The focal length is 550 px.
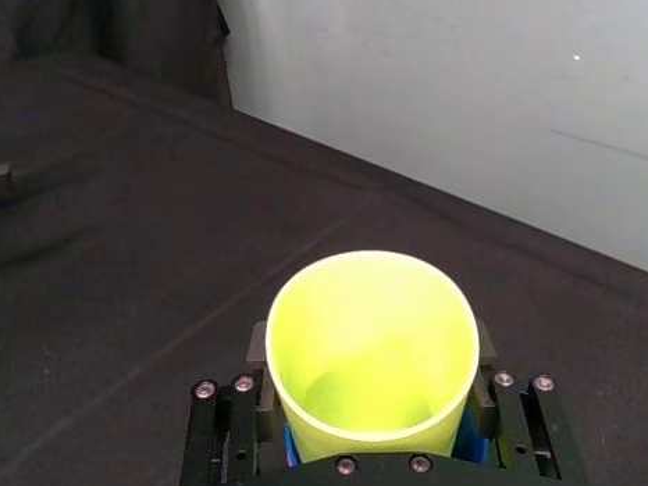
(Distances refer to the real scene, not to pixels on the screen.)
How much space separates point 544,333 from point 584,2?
399 mm

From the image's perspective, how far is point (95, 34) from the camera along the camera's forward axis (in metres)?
0.81

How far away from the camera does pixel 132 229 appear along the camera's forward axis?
425 millimetres

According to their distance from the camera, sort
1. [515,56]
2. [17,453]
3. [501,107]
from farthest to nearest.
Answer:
[501,107] > [515,56] > [17,453]

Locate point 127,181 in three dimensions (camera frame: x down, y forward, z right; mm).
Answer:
(-55, 484, -173)

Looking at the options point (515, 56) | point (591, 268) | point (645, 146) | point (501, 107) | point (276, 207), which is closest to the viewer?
point (591, 268)

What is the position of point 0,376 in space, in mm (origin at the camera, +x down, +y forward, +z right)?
(76, 313, -183)

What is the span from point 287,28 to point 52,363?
2.300 ft

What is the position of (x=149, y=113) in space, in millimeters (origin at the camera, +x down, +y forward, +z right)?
(-143, 598, -191)

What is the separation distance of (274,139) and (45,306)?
26.3 cm

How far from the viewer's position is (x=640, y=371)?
0.978 ft

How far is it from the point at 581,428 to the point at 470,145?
51.4 cm

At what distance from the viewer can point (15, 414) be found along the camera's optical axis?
292 mm

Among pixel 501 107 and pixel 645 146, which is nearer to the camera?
pixel 645 146

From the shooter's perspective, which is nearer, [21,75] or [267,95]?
[21,75]

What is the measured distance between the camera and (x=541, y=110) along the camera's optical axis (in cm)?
63.4

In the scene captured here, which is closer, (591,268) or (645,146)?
(591,268)

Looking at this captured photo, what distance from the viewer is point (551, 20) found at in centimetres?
57.7

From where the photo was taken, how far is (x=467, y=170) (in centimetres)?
75.3

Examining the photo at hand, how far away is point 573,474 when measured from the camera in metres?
0.14

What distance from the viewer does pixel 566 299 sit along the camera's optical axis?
0.34m

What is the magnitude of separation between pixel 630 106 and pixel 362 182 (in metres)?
0.32

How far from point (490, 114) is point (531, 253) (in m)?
0.36
